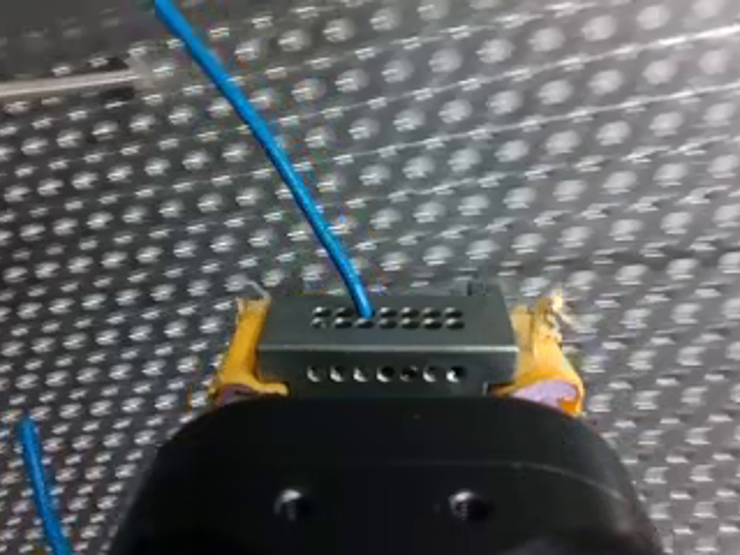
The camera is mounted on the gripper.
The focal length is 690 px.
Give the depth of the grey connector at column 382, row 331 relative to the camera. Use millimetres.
about 118 millimeters

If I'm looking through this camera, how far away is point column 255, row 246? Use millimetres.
about 328 millimeters

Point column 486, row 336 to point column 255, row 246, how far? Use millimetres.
about 226 millimeters

